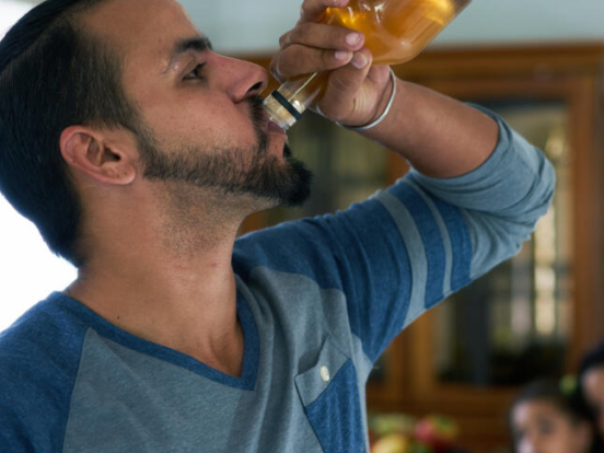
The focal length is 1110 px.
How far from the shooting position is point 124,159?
104 cm

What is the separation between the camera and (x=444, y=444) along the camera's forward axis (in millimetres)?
2589

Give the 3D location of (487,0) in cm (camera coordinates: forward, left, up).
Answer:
(411, -69, 84)

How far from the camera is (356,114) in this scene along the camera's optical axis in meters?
1.09

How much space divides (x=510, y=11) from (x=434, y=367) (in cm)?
135

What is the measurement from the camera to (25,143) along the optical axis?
3.50 ft

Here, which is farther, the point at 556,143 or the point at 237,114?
the point at 556,143

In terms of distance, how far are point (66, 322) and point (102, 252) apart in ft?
0.38

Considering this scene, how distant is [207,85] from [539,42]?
2945mm

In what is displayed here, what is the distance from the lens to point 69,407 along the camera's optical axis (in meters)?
0.90

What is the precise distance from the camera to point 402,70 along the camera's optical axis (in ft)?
12.1

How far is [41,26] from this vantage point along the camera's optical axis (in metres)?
1.05

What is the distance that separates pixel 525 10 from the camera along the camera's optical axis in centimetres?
407

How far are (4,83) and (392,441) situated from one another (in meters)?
1.66

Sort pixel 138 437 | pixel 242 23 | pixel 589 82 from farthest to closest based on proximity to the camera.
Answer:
1. pixel 242 23
2. pixel 589 82
3. pixel 138 437

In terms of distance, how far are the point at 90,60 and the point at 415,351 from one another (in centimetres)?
286

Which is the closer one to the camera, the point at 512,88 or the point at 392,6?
the point at 392,6

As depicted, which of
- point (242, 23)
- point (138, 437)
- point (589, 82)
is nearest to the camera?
point (138, 437)

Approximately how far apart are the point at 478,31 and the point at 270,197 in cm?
322

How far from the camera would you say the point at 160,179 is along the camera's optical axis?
1.04 meters

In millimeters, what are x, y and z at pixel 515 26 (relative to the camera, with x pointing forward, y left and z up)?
(4081, -792, 739)

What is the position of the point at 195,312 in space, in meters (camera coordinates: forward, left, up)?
(1.05, 0.10, -0.08)

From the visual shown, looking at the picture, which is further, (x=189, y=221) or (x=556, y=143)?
(x=556, y=143)
